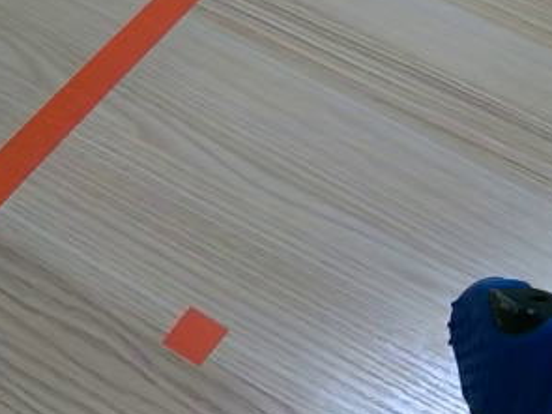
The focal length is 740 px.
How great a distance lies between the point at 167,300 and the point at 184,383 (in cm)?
3.7

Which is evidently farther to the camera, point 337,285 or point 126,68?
point 126,68

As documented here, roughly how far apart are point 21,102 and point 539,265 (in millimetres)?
255

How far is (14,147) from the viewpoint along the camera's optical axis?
0.341 meters

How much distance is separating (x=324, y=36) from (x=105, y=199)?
0.151 m

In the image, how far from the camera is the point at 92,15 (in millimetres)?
391

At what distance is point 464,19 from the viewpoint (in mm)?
417

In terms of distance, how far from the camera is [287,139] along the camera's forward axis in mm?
359

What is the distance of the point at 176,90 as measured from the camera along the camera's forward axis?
0.369 meters

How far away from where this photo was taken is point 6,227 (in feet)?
1.041

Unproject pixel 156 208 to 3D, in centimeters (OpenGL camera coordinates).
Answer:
(-5.4, -0.1, -33.1)

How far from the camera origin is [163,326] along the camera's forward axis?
299mm

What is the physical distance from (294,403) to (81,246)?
114 mm

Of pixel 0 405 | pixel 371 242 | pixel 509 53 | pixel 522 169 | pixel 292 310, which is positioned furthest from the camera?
pixel 509 53

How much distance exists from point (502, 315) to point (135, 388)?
208 mm

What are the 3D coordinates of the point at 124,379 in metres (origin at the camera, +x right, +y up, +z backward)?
(-0.060, -0.069, -0.285)

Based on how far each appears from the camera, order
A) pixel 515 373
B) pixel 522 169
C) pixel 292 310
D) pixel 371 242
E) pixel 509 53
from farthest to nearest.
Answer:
pixel 509 53
pixel 522 169
pixel 371 242
pixel 292 310
pixel 515 373

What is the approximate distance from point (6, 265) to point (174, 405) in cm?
9.5

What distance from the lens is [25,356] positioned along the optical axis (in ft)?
0.939

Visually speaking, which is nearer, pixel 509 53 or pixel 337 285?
pixel 337 285

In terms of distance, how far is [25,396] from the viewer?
0.910ft

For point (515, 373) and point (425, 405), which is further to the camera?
point (425, 405)

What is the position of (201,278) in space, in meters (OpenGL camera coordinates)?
(-0.032, -0.031, -0.313)
